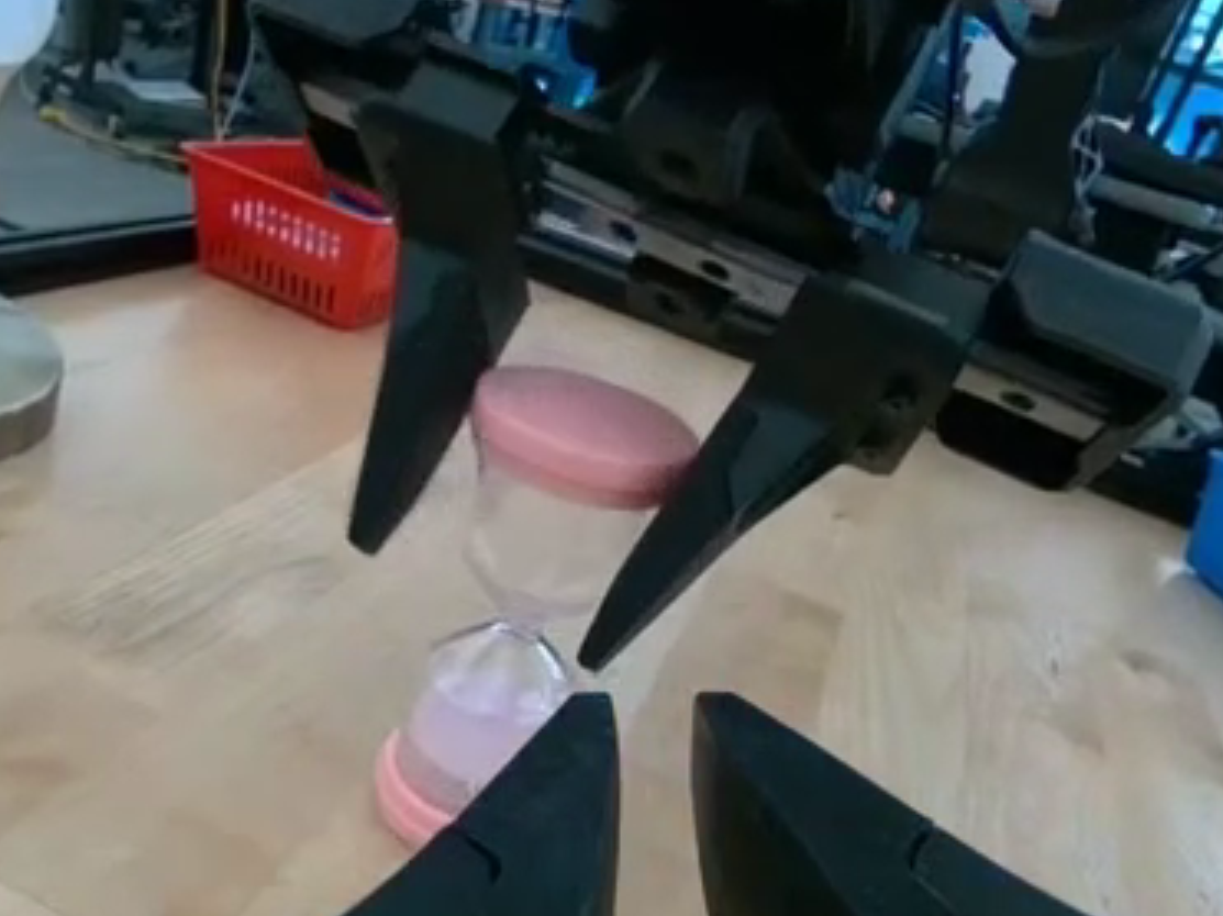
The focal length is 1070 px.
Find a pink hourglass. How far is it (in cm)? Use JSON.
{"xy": [581, 446], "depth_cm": 18.8}
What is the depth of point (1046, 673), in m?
0.387
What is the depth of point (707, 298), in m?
0.206
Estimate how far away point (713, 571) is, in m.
0.386
